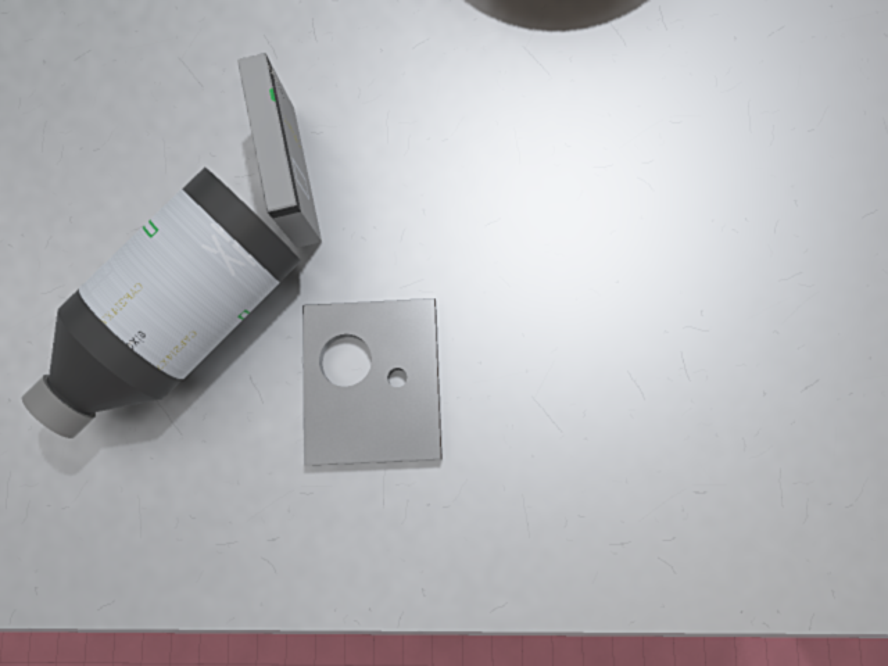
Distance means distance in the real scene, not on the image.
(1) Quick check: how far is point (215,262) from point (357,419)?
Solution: 10.0 centimeters.
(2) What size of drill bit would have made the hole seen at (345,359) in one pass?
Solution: 2.6 centimeters.
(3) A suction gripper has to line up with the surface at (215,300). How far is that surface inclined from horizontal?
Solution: 54 degrees.
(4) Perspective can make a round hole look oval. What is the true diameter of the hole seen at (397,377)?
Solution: 1.0 centimeters.
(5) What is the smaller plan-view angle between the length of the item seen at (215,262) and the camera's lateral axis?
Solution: 46 degrees.
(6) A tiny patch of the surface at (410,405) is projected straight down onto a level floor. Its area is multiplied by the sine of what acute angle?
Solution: 90 degrees.
